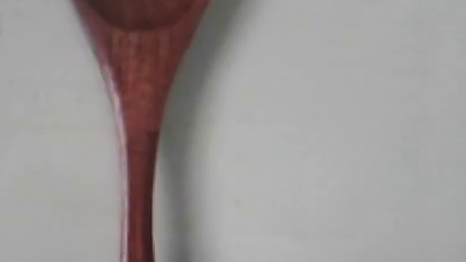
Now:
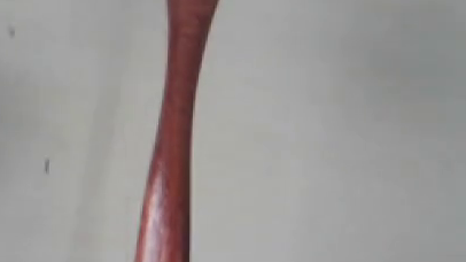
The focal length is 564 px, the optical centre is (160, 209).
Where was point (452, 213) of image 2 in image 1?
out of view
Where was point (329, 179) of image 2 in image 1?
[426, 15]
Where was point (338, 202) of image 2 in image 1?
[440, 50]
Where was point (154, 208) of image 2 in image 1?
moved
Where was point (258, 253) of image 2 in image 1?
[323, 140]
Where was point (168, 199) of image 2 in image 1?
moved
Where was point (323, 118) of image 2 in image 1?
out of view
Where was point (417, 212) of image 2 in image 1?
out of view
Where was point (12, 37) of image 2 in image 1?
out of view
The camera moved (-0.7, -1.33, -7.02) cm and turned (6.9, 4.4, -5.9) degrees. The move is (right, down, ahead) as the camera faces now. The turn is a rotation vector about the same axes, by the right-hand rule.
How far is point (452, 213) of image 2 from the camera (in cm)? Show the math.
In image 1: out of view, so can't triangulate
Depth by eye ~ 23.7 cm
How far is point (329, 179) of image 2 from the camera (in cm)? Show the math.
In image 1: (426, 15)
Lens distortion: small
Without the rotation = (426, 15) rotated by (-6.9, -4.4, 5.9) degrees = (382, 117)
Shift in y = 117 - 179 = -62 px
Pixels from centre = 117 - 209 = -92 px
Depth = (focal length * move down - pixels from centre * move ahead) / shift = (564 * (-1.33) - (-92) * (-7.02)) / (-62) = (-750.12 - 645.84) / (-62) = -1395.96 / (-62) = 22.5 cm
